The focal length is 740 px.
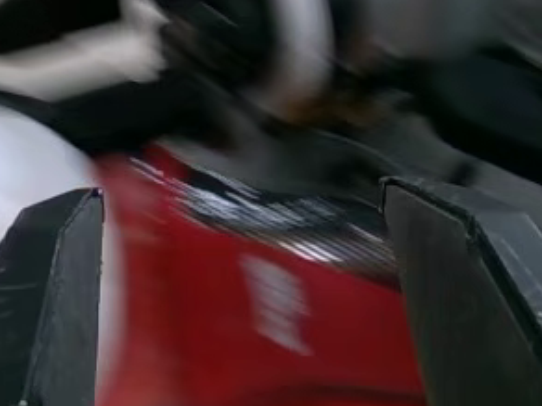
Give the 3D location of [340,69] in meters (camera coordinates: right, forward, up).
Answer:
(0.022, 0.239, 0.043)

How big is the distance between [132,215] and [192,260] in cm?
2.6

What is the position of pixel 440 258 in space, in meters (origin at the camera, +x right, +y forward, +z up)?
(0.020, 0.092, -0.006)

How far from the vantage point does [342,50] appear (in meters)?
0.23

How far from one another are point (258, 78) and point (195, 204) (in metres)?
0.07

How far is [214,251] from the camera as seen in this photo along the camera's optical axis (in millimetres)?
258

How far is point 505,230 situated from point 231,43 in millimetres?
149

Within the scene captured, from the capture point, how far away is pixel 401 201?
105 mm

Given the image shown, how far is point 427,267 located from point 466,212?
0.039ft

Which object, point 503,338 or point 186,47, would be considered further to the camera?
point 186,47

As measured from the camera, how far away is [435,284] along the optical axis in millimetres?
93

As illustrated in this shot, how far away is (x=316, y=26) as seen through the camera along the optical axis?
22.1cm

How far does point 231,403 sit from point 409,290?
0.13 meters

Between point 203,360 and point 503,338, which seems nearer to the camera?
point 503,338

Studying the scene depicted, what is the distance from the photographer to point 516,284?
0.249 ft

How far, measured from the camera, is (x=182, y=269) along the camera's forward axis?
0.25 meters

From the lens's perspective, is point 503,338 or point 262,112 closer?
point 503,338

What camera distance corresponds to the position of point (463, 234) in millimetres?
85

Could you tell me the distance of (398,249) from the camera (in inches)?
4.26

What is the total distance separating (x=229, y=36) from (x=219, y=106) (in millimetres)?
23

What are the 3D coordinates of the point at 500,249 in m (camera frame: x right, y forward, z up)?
(0.023, 0.080, -0.005)
